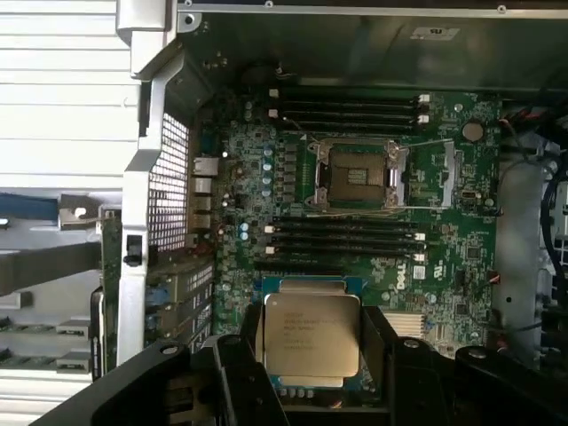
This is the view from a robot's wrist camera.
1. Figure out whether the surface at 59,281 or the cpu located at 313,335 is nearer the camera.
cpu located at 313,335
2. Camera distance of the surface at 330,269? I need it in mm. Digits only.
365
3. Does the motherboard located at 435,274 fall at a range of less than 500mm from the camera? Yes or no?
Yes.
